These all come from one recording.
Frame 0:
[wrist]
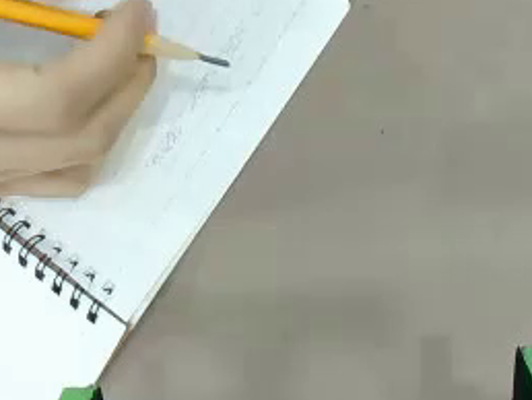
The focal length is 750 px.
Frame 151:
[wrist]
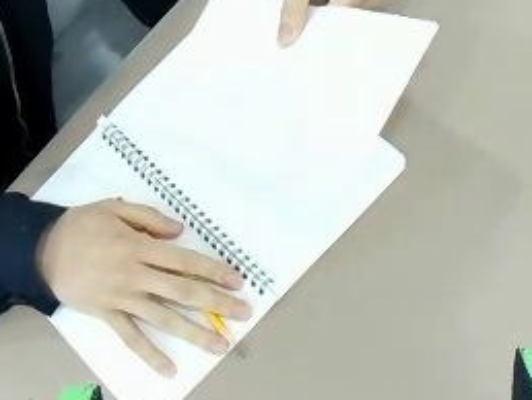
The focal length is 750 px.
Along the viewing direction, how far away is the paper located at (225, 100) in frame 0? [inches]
Estimated at 10.1in.
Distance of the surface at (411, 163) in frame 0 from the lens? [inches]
I'd say 9.7in.
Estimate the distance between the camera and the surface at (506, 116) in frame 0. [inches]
That's 9.5in.
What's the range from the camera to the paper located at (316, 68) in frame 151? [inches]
Close to 21.7in.
